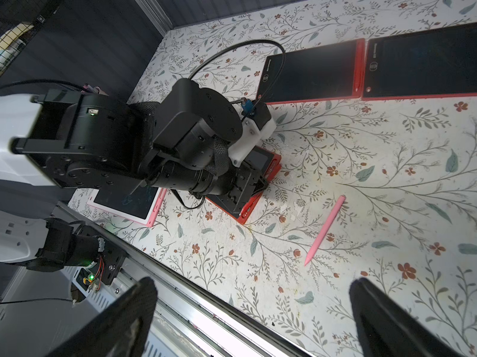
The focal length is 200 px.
[INFO] sideways alignment to the pink stylus: 11 cm right
[INFO] tool tip to the pink stylus along axis: 18 cm
